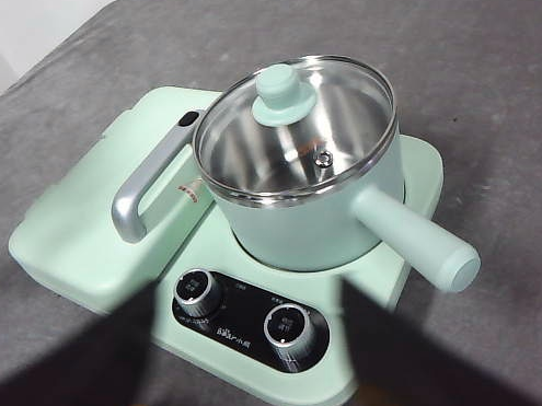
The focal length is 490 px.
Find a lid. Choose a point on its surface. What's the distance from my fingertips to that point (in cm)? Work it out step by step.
Where the fingertips would meet: at (249, 293), depth ≈ 12.3 cm
Lid: at (303, 126), depth ≈ 36.9 cm
Ahead = object depth − fingertip depth = 36.9 − 12.3 = 24.6 cm
Right of the fingertips ≈ 4.3 cm
Down from the fingertips ≈ -6.6 cm
Straight-line distance = √(ahead² + right² + down²) = √(24.6² + 4.3² + (-6.6)²) = 25.8 cm
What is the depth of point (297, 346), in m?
0.327
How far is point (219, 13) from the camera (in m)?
0.870
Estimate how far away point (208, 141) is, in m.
0.407
